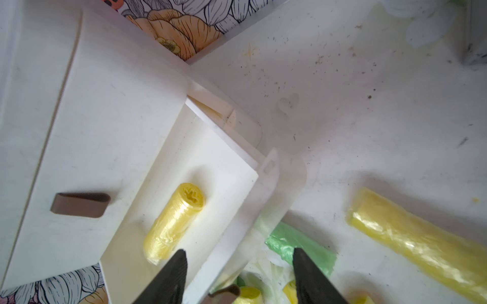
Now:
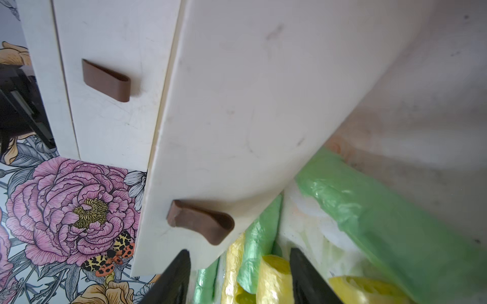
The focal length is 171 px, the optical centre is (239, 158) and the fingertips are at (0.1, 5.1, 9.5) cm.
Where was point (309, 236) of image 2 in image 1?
[261, 264]
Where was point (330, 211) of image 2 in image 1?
[275, 250]
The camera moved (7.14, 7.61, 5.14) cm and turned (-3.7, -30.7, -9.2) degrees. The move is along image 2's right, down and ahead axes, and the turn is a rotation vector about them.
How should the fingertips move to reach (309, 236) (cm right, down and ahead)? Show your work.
Match in image 1: (261, 264)
Lens distortion: small, but non-square pixels can throw off triangulation
Estimated depth ≈ 16.7 cm
Right of the camera ≈ 6.8 cm
Down from the camera ≈ 7.1 cm
From the fingertips = (right, down, depth) − fingertips = (6.8, 7.1, 16.7) − (0.1, 5.1, 9.5) = (6.7, 2.0, 7.2) cm
Between the fingers? no
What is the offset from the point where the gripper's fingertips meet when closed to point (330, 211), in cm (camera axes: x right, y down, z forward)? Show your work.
Match in image 1: (275, 250)
Lens distortion: small, but non-square pixels can throw off triangulation
Estimated depth ≈ 12.0 cm
Right of the camera ≈ 6.4 cm
Down from the camera ≈ 3.5 cm
From the fingertips = (right, down, depth) − fingertips = (6.4, 3.5, 12.0) − (0.1, 5.1, 9.5) = (6.3, -1.6, 2.5) cm
Between the fingers? no
